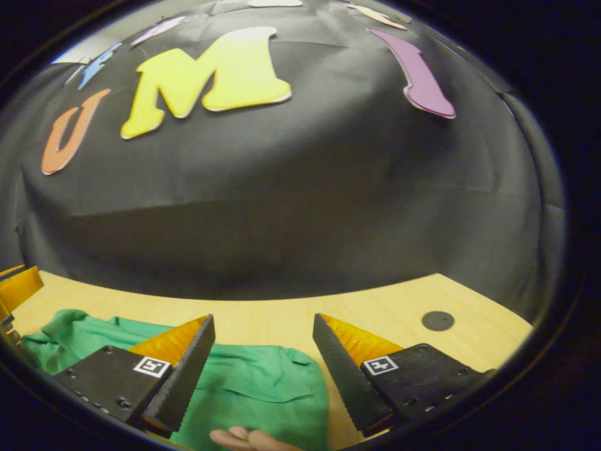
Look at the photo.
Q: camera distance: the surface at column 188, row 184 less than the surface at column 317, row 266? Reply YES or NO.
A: YES
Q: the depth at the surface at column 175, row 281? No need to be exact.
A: 29 cm
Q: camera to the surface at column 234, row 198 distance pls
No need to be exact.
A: 27 cm
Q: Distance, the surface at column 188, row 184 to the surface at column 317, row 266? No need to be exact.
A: 25 cm
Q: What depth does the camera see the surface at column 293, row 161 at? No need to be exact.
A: 27 cm
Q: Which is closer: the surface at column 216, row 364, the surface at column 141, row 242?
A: the surface at column 216, row 364
